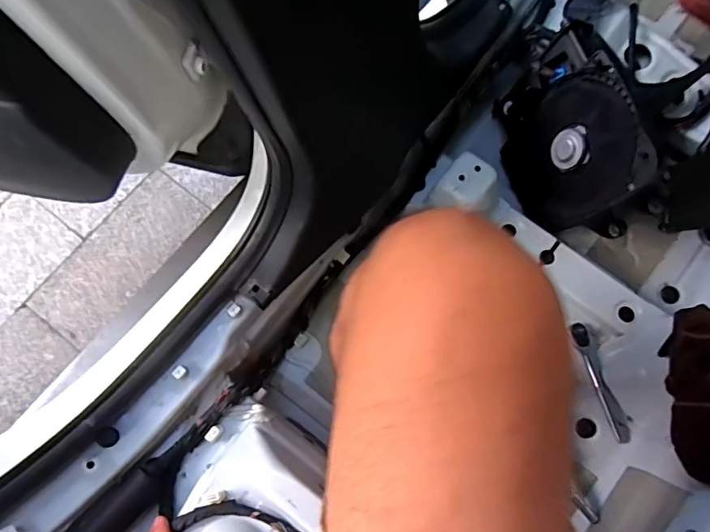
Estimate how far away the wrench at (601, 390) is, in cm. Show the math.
Edges: (578, 322), (626, 443)
Actual size across the view ~ 20.2 cm
Size in the image = sqrt((626 - 578)**2 + (443 - 322)**2) = 130 px
Focal length ~ 510 px
Distance = focal length * actual size / size in the image = 510 * 20.2 / 130 = 79.2 cm
